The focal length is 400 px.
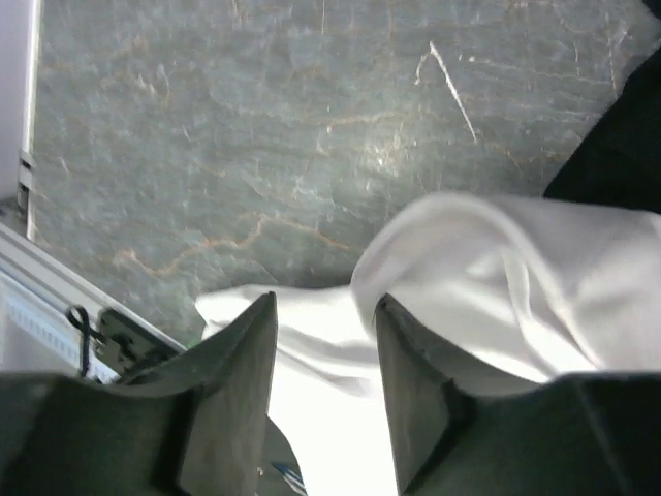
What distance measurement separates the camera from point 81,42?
1.166 ft

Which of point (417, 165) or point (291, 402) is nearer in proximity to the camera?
point (417, 165)

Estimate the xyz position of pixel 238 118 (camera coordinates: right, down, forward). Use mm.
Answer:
(-73, -103, 317)

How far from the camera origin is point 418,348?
88 mm

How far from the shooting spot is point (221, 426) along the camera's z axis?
7.6 centimetres

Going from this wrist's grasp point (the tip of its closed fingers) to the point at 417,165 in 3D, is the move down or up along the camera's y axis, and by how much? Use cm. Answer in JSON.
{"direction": "up", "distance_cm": 7.4}

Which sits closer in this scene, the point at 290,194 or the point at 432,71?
the point at 432,71

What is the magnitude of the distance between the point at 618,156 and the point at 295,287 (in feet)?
0.79

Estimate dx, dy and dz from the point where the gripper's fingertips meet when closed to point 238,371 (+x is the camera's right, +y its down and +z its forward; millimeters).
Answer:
(-19, 10, -61)

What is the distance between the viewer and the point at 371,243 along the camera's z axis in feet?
0.98

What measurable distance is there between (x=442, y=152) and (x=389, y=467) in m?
0.25

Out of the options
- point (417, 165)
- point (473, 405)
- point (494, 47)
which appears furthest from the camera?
point (417, 165)

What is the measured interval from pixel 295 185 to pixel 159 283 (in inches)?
7.43

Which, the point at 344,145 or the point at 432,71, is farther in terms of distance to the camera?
the point at 344,145

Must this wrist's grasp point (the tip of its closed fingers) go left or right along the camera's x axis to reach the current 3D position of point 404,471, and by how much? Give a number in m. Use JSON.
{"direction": "right", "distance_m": 0.020}

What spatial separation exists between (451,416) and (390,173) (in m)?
0.24

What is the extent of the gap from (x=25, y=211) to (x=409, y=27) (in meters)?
0.46

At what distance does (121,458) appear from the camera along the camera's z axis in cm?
4.6

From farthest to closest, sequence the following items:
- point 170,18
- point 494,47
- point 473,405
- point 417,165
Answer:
1. point 170,18
2. point 417,165
3. point 494,47
4. point 473,405

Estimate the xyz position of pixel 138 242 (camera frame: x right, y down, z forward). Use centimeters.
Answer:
(-19.0, -0.7, 39.8)

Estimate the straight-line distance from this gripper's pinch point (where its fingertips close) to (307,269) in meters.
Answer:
0.18

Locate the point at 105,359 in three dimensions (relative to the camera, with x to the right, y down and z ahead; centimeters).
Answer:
(-25.4, 12.4, 45.2)

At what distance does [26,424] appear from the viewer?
3.2cm

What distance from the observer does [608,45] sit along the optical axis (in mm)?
219

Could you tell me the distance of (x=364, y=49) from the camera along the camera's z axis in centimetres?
26.7

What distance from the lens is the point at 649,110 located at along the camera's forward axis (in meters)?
0.20

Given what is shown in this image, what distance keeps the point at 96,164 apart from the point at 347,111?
26.3cm
